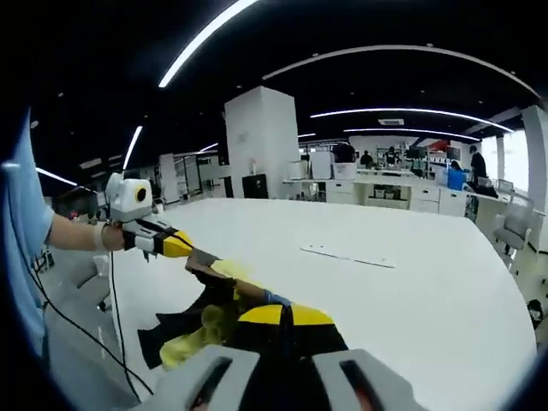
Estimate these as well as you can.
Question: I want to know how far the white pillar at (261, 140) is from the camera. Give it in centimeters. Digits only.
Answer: 275

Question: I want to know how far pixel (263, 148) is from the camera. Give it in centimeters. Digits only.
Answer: 277

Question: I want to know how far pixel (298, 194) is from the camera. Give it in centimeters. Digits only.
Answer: 325

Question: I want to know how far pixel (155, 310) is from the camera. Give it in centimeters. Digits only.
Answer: 30

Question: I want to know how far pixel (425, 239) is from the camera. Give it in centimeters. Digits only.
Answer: 50

